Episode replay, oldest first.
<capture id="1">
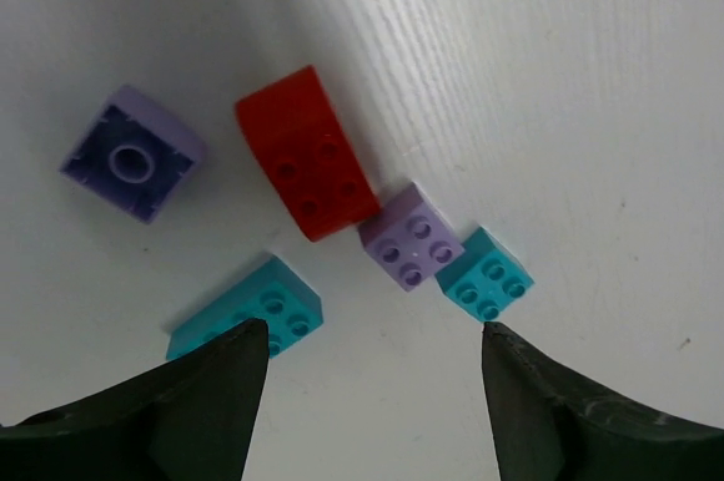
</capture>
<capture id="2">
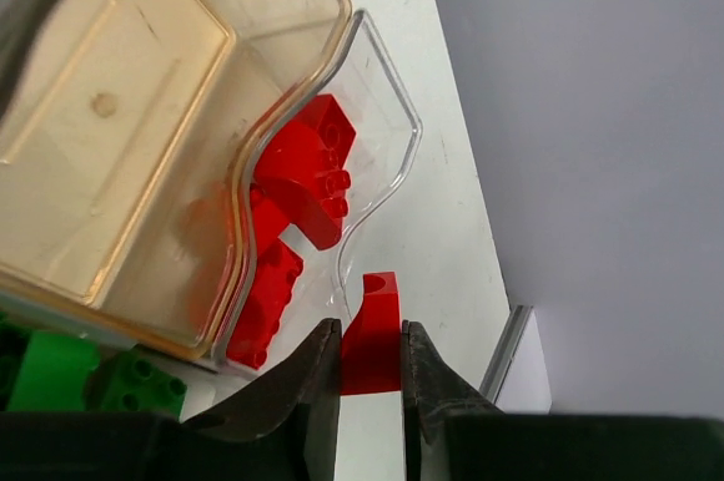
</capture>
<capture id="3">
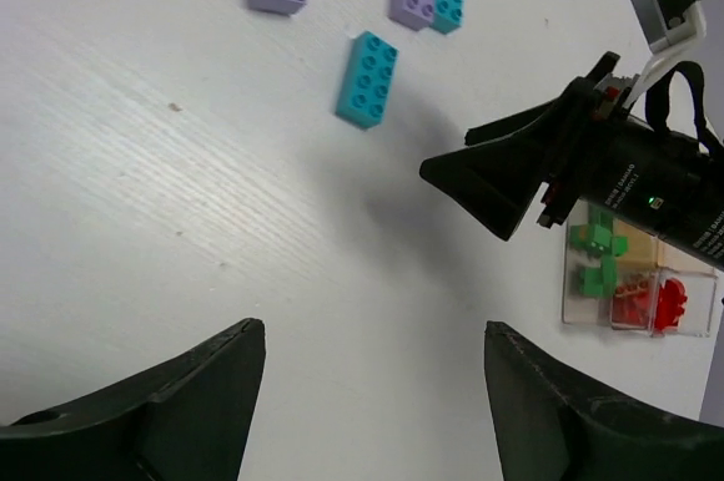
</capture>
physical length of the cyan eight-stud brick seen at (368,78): 6.8 centimetres
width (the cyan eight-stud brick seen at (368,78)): 3.7 centimetres
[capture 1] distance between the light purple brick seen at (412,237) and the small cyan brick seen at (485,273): 4.0 centimetres
